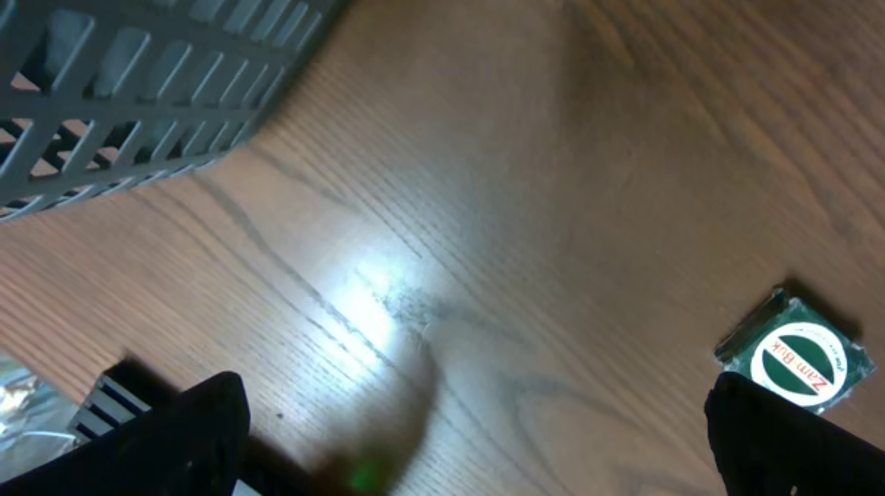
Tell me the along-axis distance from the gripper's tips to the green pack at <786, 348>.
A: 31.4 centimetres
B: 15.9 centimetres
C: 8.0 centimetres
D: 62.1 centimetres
B: 15.9 centimetres
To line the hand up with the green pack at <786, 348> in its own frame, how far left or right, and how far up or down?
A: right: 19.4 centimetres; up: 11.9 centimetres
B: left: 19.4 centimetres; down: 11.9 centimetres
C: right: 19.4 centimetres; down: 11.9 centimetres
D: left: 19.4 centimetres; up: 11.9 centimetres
C: right: 19.4 centimetres; down: 11.9 centimetres
